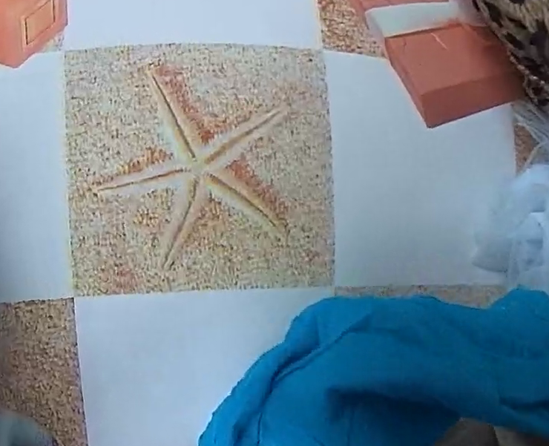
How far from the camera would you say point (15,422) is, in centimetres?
The camera sees point (15,422) at a depth of 9.0 centimetres.
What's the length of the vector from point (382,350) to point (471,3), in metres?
A string stretched from point (382,350) to point (471,3) would measure 0.110 metres.
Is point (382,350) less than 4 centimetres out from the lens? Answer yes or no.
no
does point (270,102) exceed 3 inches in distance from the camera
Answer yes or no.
yes
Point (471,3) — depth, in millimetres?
The depth of point (471,3) is 120 millimetres.
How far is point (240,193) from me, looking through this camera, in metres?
Seen from the camera, point (240,193) lies at a depth of 0.104 metres.
